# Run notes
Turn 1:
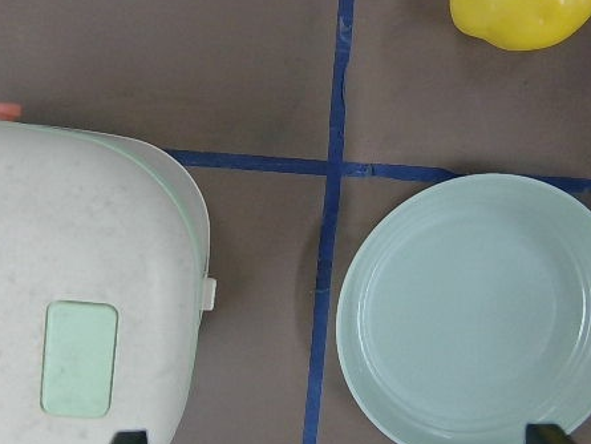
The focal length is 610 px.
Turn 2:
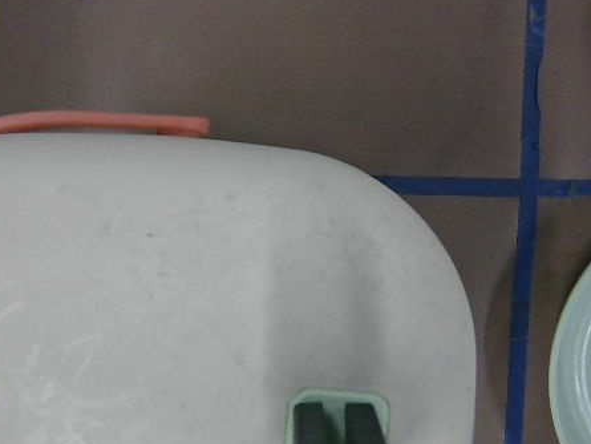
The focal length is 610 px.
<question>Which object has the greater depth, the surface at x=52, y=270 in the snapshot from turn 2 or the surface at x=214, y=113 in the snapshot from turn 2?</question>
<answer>surface at x=214, y=113 in the snapshot from turn 2</answer>
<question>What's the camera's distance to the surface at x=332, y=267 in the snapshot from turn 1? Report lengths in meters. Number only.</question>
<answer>0.424</answer>
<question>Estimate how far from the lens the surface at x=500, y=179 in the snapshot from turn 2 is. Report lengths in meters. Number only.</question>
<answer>0.336</answer>
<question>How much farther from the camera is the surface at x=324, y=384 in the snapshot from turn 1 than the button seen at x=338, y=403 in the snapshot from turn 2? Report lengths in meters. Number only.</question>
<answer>0.277</answer>
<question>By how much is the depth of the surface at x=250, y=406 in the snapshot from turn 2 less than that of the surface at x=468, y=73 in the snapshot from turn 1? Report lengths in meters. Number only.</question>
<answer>0.247</answer>
